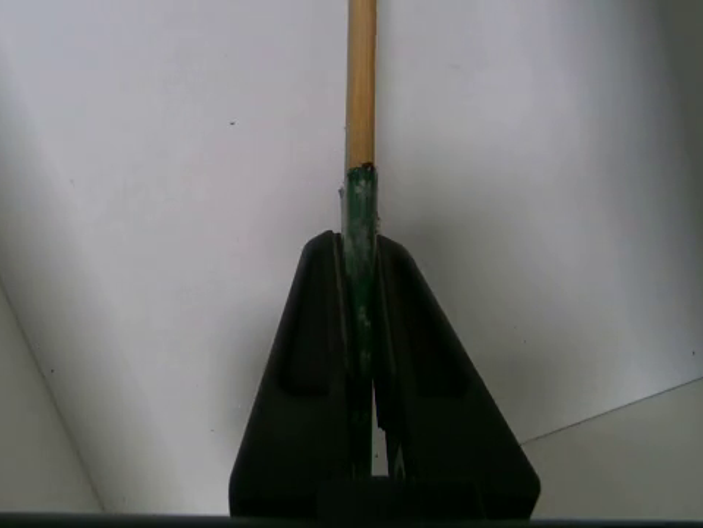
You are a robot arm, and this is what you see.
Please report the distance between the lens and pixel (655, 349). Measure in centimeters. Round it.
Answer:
20
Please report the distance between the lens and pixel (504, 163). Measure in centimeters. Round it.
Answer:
18
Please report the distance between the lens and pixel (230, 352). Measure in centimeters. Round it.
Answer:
19
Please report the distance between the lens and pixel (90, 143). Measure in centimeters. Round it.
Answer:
16
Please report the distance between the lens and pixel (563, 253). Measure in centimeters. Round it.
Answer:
19
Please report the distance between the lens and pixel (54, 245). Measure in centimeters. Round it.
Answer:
17
